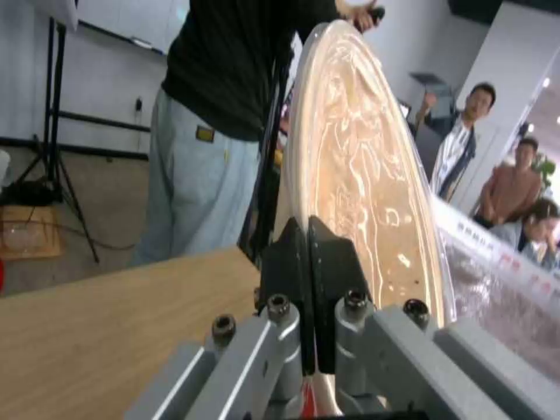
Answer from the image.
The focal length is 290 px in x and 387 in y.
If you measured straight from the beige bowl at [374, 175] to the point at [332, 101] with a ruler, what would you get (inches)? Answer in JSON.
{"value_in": 2.3}
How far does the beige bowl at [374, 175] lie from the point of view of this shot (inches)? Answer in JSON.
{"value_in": 8.7}
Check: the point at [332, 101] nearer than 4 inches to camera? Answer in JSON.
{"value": false}
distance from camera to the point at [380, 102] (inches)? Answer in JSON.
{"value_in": 8.8}
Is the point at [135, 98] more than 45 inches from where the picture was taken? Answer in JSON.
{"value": true}
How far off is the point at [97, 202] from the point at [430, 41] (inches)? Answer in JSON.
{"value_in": 204.2}
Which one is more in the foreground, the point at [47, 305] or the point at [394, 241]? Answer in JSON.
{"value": "point at [394, 241]"}
